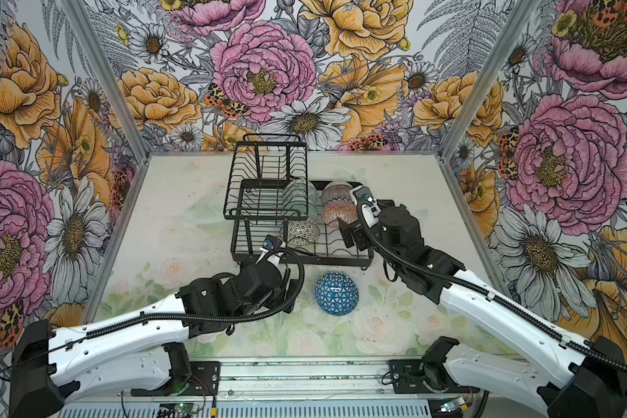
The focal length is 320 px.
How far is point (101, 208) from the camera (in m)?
1.008
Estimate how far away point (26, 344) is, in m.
0.427
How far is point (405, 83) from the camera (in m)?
1.047
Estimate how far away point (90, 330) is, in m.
0.451
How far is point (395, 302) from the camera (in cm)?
87.5
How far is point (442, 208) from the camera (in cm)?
108.2
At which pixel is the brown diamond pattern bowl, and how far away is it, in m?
(303, 231), 0.991 m
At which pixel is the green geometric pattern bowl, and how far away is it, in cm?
(303, 196), 79.1 cm
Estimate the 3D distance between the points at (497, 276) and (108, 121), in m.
1.325
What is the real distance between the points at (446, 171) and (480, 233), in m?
0.276
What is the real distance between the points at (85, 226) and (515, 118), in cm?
127.9
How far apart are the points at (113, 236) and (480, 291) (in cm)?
104.0
